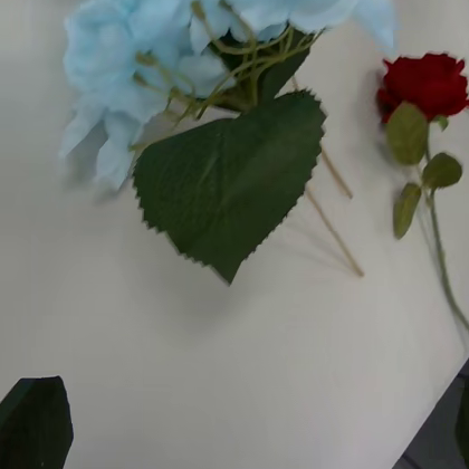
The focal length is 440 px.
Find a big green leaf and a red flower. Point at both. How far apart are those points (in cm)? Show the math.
Big green leaf: pixel (218, 193), depth: about 17.8 cm
Red flower: pixel (436, 85), depth: about 38.0 cm
Offset in the image plane: about 18.8 cm
Depth offset = 38.0 - 17.8 = 20.2 cm
Straight-line distance = sqrt(offset in the image plane^2 + depth offset^2) = sqrt(18.8^2 + 20.2^2) = 27.6 cm
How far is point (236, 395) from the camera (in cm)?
26.8
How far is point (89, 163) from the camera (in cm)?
24.3
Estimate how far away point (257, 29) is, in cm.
20.5
